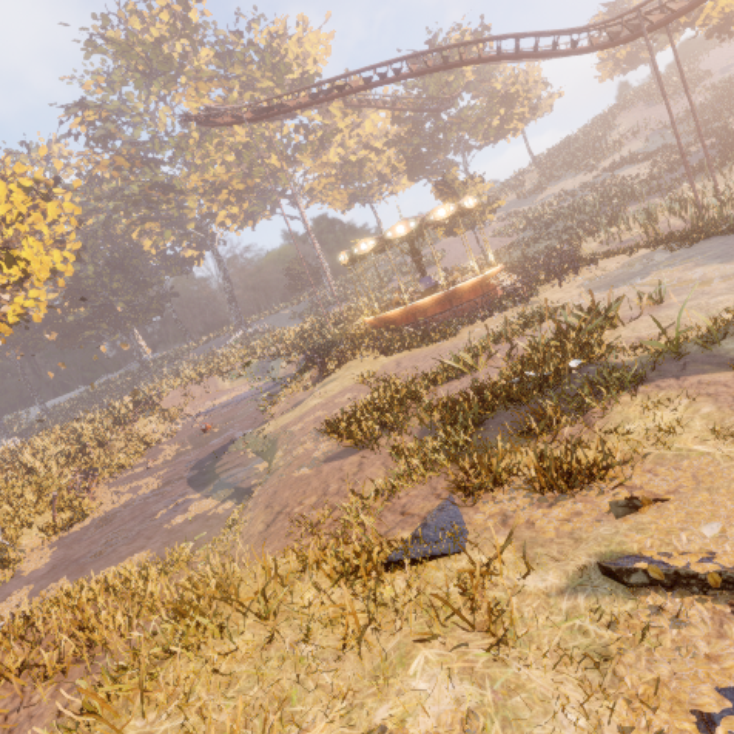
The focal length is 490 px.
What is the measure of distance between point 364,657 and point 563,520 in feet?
7.86

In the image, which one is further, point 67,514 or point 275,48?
point 275,48

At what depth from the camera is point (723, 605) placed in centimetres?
376

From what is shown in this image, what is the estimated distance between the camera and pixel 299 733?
3.61 m

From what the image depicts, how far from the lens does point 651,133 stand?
5188 centimetres

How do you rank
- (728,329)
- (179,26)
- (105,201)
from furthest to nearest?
(105,201), (179,26), (728,329)

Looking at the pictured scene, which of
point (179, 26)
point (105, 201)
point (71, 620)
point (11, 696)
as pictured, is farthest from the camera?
point (105, 201)

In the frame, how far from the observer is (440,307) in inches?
957

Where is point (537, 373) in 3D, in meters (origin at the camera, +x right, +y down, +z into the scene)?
(2.95, 0.11, 9.02)

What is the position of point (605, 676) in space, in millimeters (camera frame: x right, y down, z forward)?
(1565, 2060, 3485)

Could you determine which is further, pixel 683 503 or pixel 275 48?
pixel 275 48

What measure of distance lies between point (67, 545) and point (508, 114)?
53.9 meters

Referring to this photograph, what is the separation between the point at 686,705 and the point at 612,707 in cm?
46

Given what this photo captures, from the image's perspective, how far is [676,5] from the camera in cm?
2220

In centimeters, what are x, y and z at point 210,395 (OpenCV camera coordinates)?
(-1163, 207, 3533)

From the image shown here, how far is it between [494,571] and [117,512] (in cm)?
1313

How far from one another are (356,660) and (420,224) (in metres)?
21.3

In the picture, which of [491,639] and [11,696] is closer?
[491,639]

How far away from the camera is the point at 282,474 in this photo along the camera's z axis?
33.6ft

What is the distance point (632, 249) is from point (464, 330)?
31.6 ft

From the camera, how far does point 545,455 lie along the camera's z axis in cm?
591

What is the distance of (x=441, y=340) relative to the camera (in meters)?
18.6

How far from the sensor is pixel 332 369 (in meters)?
21.8
